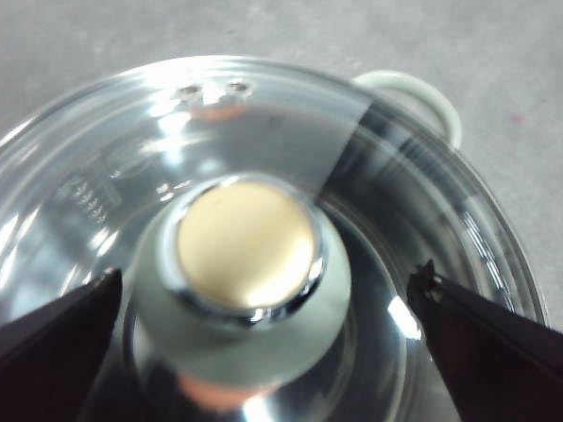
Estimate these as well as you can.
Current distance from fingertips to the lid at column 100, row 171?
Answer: approximately 110 mm
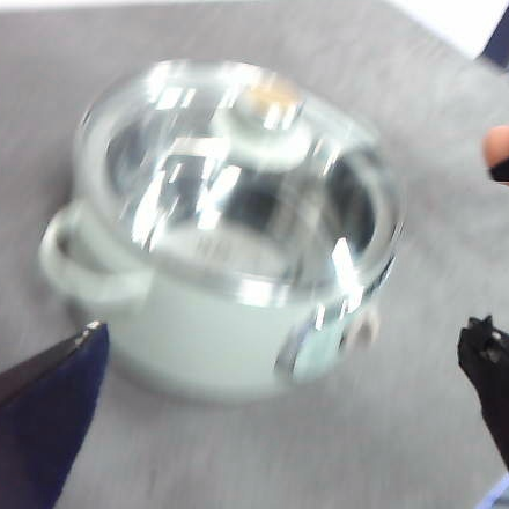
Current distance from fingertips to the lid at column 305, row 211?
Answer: approximately 364 mm
